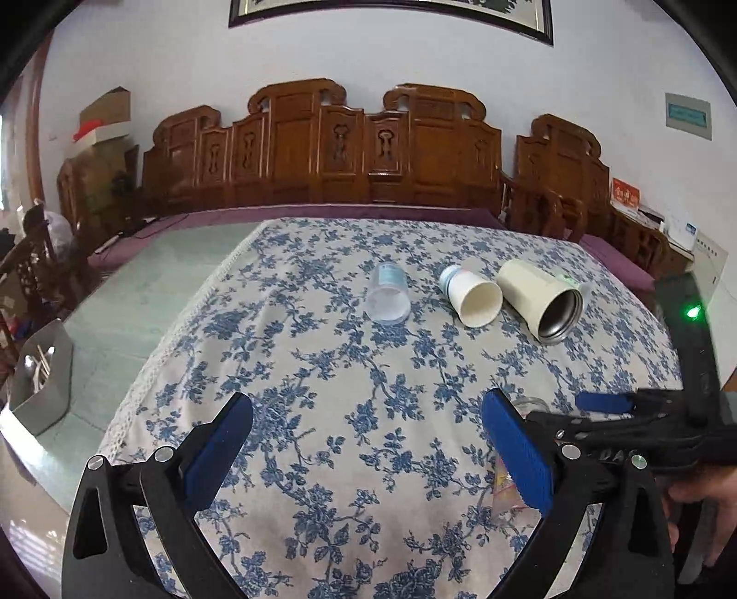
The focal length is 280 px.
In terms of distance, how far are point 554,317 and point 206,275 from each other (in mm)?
619

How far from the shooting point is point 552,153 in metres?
1.126

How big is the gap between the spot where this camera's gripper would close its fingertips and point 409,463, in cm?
13.7

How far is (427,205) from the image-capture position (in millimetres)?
1301

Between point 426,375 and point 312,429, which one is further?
point 426,375

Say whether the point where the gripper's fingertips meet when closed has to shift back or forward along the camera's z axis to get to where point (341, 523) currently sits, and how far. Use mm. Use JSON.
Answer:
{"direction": "forward", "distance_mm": 45}

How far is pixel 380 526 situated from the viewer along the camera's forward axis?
175mm

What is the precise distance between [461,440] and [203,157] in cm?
172.5

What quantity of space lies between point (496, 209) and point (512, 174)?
267mm

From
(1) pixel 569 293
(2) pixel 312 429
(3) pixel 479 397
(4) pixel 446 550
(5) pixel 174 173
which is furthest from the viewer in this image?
(5) pixel 174 173

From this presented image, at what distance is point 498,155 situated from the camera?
3.861 feet

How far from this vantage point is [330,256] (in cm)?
55.1

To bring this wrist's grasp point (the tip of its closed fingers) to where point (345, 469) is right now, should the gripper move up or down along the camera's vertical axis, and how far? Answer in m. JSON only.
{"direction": "down", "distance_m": 0.099}

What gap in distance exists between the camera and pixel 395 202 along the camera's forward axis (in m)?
1.302

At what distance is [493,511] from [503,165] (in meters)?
1.576

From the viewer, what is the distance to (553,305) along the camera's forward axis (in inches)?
14.49

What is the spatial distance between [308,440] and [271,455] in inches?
1.48

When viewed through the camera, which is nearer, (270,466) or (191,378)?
(270,466)

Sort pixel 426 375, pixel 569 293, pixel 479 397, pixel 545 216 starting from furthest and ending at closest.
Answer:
pixel 545 216
pixel 569 293
pixel 426 375
pixel 479 397

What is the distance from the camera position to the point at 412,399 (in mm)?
279

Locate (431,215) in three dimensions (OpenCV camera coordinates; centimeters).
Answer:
(27.4, -42.1, 115.3)

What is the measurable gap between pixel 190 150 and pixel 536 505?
6.088 feet

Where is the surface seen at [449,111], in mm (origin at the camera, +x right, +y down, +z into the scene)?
(405, -1005, 1109)

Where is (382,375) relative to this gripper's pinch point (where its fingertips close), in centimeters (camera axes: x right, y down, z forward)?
(1.6, 3.4, 17.7)

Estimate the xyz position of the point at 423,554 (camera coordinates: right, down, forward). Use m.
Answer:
(0.042, 0.183, 0.154)

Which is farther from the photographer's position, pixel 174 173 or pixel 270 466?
pixel 174 173

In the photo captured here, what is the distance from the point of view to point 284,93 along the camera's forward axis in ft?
3.528
